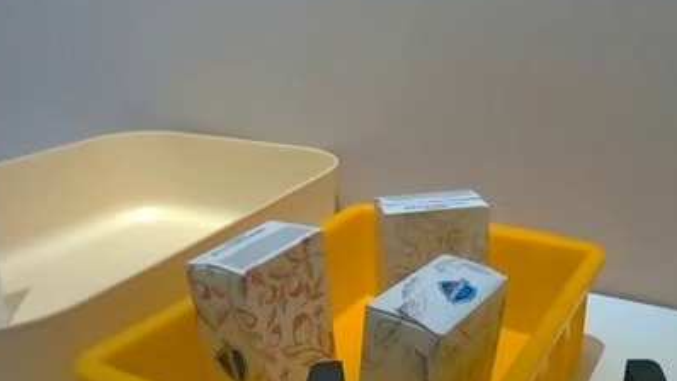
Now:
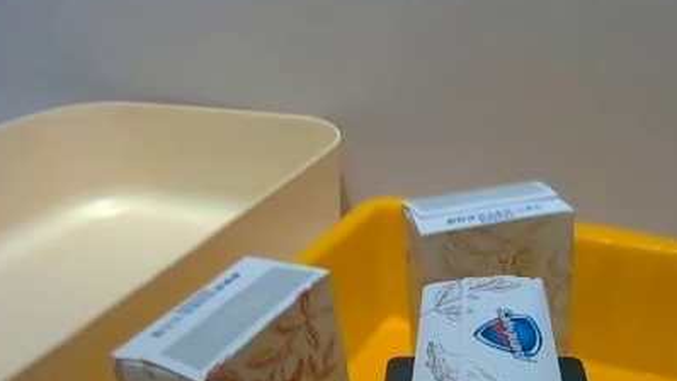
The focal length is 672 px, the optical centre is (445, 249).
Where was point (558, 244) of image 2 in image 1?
[478, 229]
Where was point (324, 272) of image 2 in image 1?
[318, 230]
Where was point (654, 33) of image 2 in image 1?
[567, 95]
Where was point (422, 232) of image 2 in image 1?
[386, 212]
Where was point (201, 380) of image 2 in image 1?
[242, 273]
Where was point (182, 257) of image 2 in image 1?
[221, 230]
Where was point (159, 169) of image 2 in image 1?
[192, 185]
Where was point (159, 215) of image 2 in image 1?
[189, 221]
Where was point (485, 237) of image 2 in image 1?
[427, 219]
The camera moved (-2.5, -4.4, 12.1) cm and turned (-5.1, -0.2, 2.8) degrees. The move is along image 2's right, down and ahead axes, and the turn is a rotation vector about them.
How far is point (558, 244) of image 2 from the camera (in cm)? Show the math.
In image 1: (478, 229)
Lens distortion: small
Without the rotation = (478, 229) rotated by (5.1, 0.2, -2.8) degrees = (478, 167)
Shift in x = 478 - 558 = -80 px
Pixels from centre = 478 - 445 = 33 px
Depth = (focal length * move right - pixels from centre * move ahead) / shift = (672 * (-2.5) - 33 * 12.1) / (-80) = (-1680 - 399.3) / (-80) = -2079.3 / (-80) = 26.0 cm
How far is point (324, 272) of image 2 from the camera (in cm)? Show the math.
In image 1: (318, 230)
Lens distortion: small
Without the rotation = (318, 230) rotated by (5.1, 0.2, -2.8) degrees = (317, 176)
Shift in y = 176 - 272 = -96 px
Pixels from centre = 176 - 249 = -73 px
Depth = (focal length * move down - pixels from centre * move ahead) / shift = (672 * (-4.4) - (-73) * 12.1) / (-96) = (-2956.8 - (-883.3)) / (-96) = -2073.5 / (-96) = 21.6 cm
